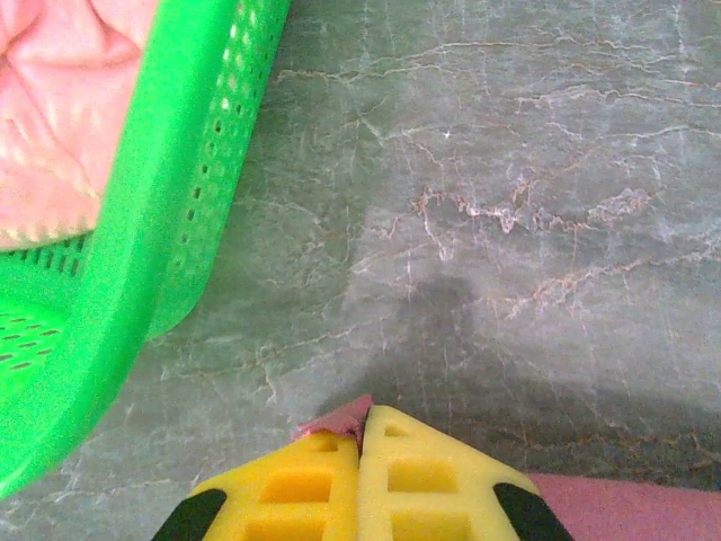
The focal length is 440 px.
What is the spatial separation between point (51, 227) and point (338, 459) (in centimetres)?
16.9

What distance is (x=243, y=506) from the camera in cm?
6.0

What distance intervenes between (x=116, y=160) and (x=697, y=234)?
0.590 ft

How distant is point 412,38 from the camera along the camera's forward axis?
0.177 m

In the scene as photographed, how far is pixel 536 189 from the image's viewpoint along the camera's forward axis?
164 millimetres

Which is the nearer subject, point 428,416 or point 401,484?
point 401,484

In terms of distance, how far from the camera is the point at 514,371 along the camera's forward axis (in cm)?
16.0

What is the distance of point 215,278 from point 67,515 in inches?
4.70

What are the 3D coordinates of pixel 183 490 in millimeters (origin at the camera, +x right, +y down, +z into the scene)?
(-70, 89, 178)

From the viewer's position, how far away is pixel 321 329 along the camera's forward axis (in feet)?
0.571

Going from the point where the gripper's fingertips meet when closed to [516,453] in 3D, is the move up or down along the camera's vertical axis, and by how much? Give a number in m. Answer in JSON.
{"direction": "down", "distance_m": 0.031}

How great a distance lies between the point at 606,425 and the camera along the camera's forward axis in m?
0.154

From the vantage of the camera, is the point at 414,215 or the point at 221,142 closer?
the point at 221,142

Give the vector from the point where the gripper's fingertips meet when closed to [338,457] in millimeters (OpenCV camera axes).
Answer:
(-4, -4, -20)

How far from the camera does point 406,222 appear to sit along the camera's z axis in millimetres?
172

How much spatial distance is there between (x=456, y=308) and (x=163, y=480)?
5.43 inches

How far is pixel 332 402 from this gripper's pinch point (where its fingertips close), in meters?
0.079

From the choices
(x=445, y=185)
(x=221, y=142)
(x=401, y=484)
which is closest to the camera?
(x=401, y=484)

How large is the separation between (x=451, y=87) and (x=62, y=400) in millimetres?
161

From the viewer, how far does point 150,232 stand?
83mm

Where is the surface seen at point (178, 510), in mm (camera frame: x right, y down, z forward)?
(-24, 32, 59)

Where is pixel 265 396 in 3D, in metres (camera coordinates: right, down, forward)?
(-0.036, 0.049, 0.176)

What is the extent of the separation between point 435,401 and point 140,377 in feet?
0.402

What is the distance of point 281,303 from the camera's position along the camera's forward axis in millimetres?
178

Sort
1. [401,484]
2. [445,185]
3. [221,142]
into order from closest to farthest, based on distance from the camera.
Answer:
[401,484] → [221,142] → [445,185]

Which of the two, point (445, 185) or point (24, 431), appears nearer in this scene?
point (24, 431)

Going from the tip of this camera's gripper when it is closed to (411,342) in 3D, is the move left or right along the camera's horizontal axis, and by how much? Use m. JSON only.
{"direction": "right", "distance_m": 0.020}
